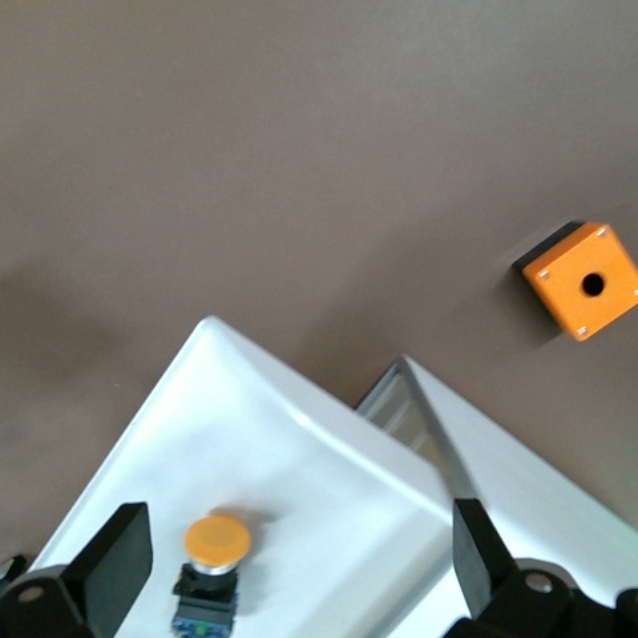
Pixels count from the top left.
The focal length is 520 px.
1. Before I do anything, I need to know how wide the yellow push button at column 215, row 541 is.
roughly 3.7 cm
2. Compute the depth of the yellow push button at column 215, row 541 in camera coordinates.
roughly 29.7 cm
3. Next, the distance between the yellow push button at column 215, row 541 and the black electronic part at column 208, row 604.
roughly 4.0 cm
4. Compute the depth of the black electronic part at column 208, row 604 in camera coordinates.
roughly 30.1 cm
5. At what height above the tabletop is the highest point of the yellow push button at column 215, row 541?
roughly 25.5 cm
